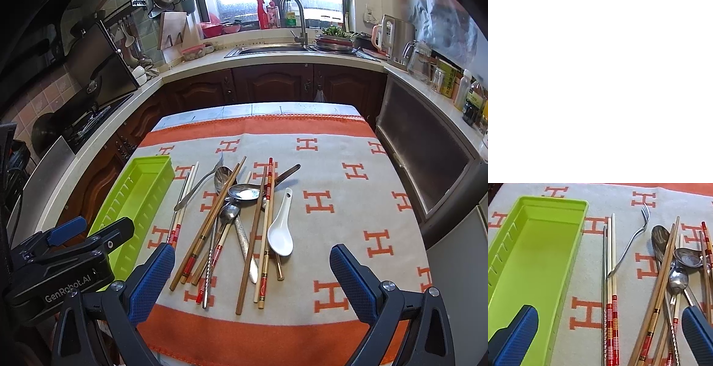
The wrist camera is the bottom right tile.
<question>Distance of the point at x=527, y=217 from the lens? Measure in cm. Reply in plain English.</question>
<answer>Around 33.5cm.</answer>
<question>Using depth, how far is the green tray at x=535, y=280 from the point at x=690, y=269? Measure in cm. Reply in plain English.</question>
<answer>The distance is about 22.6cm.</answer>
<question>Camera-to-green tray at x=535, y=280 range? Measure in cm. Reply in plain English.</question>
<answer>28.0cm or so.</answer>
